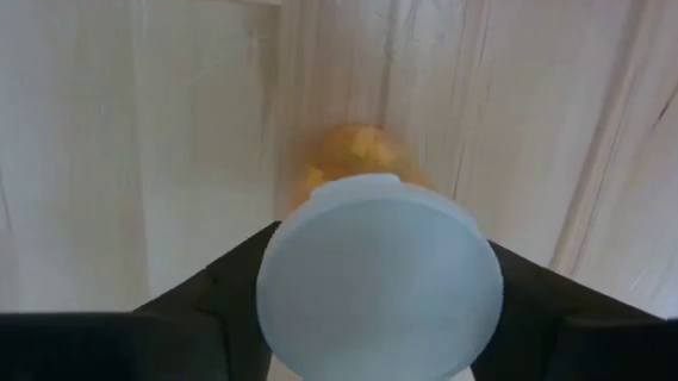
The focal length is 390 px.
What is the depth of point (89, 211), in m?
0.13
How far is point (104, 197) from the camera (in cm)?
12.9
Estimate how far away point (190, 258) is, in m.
0.14
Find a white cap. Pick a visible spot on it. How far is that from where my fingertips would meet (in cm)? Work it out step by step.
Where the fingertips would meet: pixel (361, 234), depth ≈ 10.9 cm
White cap: pixel (380, 273), depth ≈ 6.9 cm
Ahead = object depth - fingertip depth = 6.9 - 10.9 = -4.0 cm
Right of the fingertips ≈ 0.0 cm
Down from the fingertips ≈ 0.0 cm
Straight-line distance = √(ahead² + right² + down²) = √((-4.0)² + 0.0² + 0.0²) = 4.0 cm
